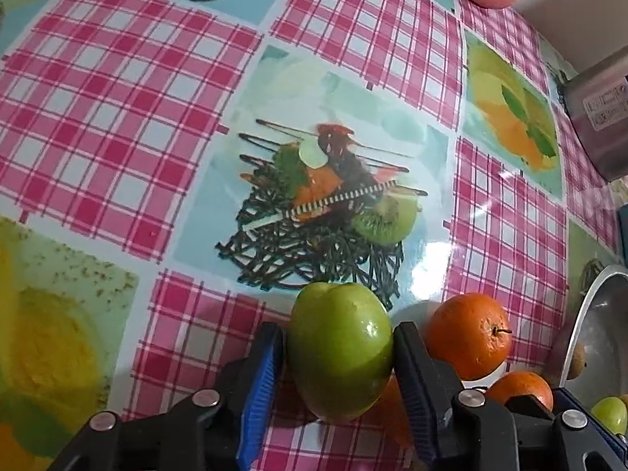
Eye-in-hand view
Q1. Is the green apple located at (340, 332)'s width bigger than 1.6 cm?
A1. Yes

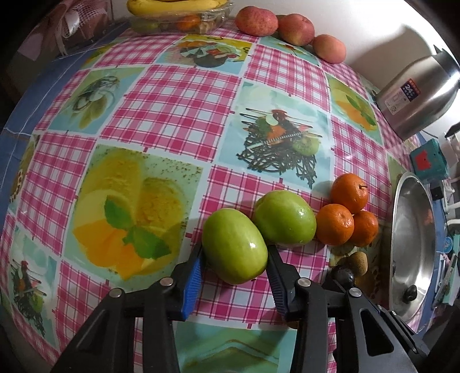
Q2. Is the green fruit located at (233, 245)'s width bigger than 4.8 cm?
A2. No

